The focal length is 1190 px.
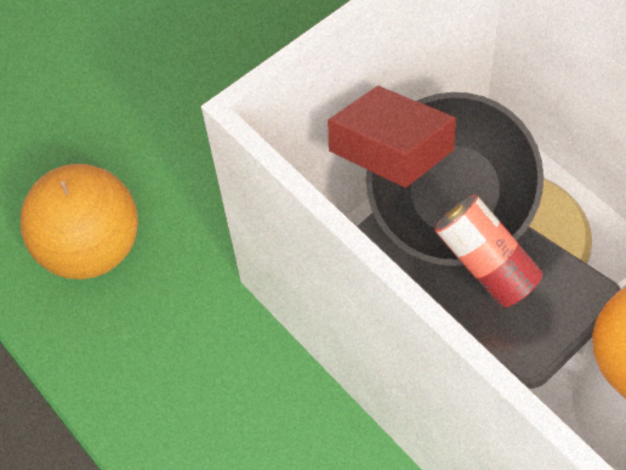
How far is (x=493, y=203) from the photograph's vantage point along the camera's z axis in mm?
619

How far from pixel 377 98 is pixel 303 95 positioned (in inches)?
1.43

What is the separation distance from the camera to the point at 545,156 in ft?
2.35

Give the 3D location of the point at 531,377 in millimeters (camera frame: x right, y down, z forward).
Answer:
(103, 67, 557)

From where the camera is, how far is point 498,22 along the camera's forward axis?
670mm

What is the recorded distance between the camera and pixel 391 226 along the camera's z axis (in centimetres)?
60.2

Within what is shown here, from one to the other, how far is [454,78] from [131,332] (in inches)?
9.23

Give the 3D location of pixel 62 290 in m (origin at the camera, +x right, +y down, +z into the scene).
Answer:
(-0.146, 0.033, 0.692)

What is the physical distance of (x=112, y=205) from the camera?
65.7cm

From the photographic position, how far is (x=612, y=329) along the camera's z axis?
20.63 inches

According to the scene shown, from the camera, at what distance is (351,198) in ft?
2.27

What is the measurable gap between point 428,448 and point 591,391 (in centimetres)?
8.6

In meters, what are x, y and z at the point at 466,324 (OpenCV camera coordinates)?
(0.076, 0.044, 0.586)

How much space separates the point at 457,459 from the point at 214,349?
6.61 inches

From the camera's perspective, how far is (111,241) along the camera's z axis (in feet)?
2.15

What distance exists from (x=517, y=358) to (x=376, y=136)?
0.12 meters

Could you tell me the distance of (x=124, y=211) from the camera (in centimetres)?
66.3
